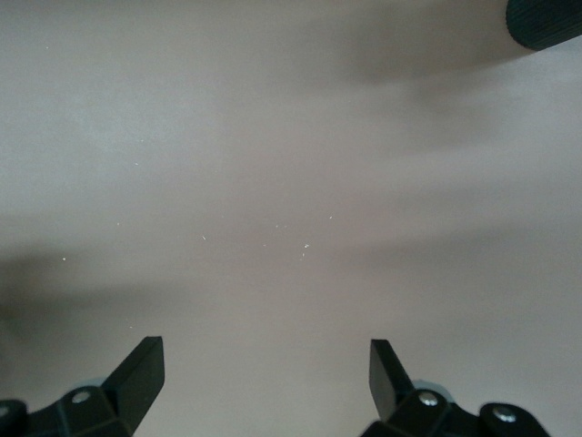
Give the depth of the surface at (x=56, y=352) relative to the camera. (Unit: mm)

577

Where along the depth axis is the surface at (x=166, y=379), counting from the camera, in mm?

587

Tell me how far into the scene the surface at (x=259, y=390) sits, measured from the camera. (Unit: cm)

59.0

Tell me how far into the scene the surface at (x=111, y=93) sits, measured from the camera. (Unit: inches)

19.3

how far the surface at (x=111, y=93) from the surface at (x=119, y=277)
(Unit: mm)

274

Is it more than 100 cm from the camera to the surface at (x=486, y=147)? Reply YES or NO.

NO

